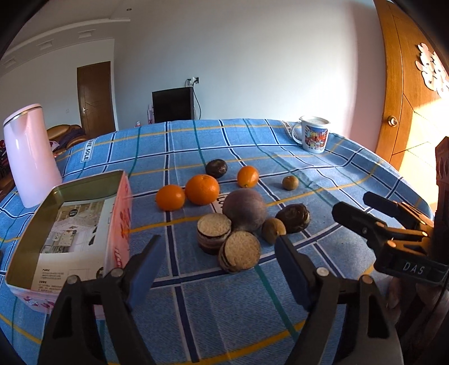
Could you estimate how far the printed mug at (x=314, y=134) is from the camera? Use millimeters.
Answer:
410 mm
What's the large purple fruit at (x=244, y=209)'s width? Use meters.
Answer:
0.042 m
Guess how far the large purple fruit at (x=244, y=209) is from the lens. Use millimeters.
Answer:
167 mm
